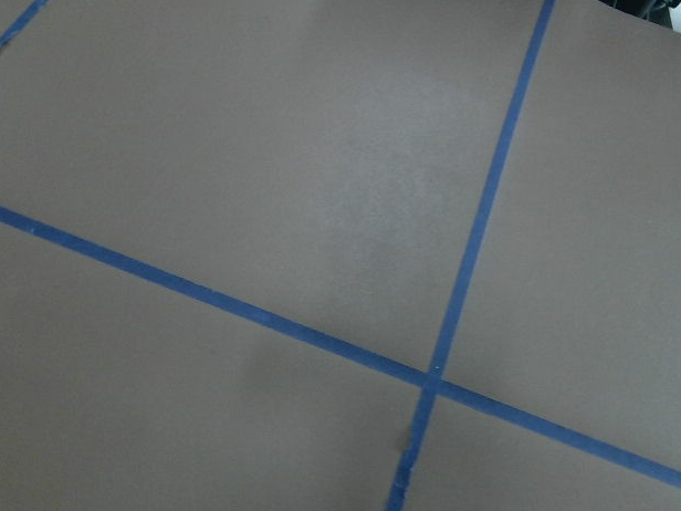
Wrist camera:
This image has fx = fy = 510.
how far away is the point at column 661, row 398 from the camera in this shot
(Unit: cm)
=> 34.9 centimeters.
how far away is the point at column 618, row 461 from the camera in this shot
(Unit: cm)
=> 33.0 centimeters.
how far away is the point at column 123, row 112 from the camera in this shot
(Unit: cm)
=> 39.0 centimeters.
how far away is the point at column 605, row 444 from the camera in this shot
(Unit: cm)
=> 33.3 centimeters.
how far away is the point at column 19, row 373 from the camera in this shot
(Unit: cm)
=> 31.4 centimeters.
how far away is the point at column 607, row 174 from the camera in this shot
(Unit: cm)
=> 41.4 centimeters.
